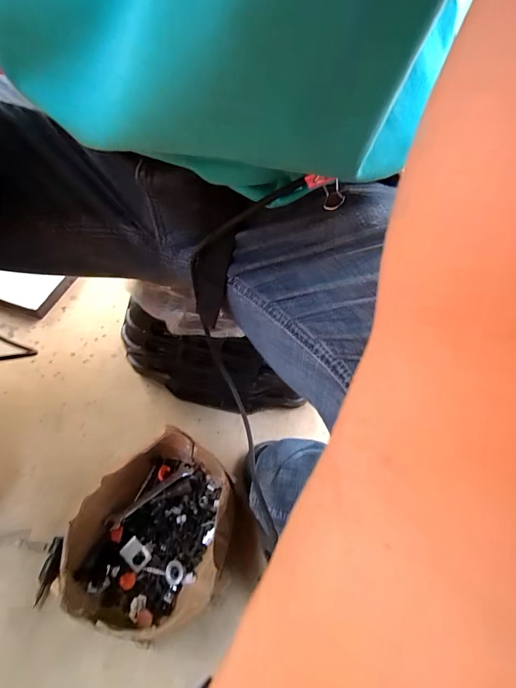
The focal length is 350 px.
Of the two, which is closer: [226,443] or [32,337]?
[226,443]

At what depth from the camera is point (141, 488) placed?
1.654ft

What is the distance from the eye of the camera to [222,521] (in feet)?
1.36

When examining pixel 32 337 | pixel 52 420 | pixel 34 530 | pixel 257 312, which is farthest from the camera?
pixel 32 337

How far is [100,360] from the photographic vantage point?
0.61 meters

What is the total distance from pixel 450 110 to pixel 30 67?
0.21m

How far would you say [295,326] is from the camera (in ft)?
0.74

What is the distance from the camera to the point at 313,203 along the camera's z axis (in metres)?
0.23

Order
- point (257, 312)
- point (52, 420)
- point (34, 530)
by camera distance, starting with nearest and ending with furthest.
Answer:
1. point (257, 312)
2. point (34, 530)
3. point (52, 420)

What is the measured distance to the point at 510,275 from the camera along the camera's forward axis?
0.07 metres

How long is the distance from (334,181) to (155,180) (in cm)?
12.5

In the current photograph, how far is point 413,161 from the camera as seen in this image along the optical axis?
0.08 metres

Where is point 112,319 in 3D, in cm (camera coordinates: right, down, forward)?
(-27.1, -4.6, 65.6)

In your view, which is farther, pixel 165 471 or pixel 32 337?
pixel 32 337

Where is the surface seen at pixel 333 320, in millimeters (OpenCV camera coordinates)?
(42, -13, 197)

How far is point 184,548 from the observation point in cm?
46.1

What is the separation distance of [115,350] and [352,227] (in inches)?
20.53

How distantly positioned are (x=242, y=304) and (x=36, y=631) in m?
0.47

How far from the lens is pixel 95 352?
61.6 centimetres

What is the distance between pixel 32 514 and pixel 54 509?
27mm

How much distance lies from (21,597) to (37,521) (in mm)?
83

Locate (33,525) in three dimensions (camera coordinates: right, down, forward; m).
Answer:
(-0.293, 0.238, 0.458)

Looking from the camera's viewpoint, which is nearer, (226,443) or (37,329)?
(226,443)
